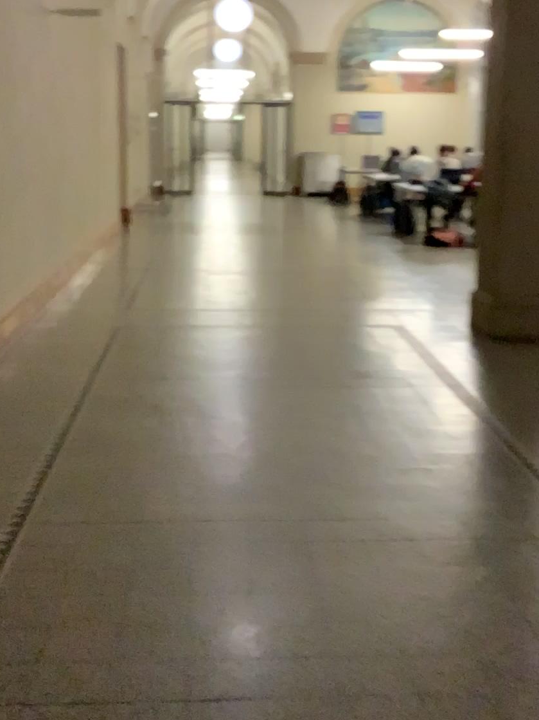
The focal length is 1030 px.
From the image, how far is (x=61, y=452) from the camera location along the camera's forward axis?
454cm

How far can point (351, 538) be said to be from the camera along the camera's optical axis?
3.66 m

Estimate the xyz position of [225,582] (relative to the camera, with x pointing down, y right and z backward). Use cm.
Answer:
(69, -14, -332)

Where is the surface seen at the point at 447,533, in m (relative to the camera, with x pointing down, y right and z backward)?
(0.61, 0.63, -3.70)

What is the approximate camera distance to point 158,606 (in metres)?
3.16

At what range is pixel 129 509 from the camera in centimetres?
389

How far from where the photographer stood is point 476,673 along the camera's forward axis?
2.78 m

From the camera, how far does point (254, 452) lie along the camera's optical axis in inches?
179

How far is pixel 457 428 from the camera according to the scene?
491cm

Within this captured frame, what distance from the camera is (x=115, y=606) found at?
315cm

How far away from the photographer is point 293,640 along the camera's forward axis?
9.74 feet
